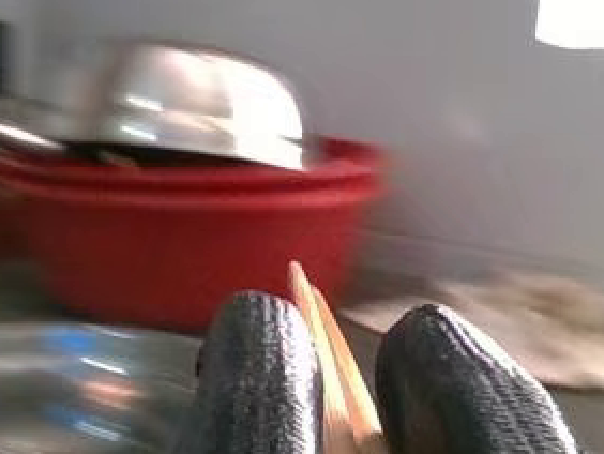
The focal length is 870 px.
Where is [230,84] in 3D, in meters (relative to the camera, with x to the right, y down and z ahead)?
(-0.047, -0.093, 0.575)

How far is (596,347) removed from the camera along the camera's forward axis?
0.536m

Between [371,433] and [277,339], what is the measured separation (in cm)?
1.3

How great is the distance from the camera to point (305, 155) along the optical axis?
0.593 metres

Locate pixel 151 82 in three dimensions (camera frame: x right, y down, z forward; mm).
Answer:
(-99, -94, 568)

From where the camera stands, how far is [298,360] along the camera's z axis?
0.270 feet

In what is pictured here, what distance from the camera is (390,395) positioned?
0.087m

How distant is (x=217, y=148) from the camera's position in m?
0.549

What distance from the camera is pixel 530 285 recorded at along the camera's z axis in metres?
0.647

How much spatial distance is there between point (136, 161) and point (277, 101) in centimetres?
11.5

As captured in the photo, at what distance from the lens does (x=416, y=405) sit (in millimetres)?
79

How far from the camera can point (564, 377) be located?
48.9cm

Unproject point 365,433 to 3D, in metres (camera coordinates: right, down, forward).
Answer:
(0.006, 0.020, 0.085)

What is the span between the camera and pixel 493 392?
7.4 cm
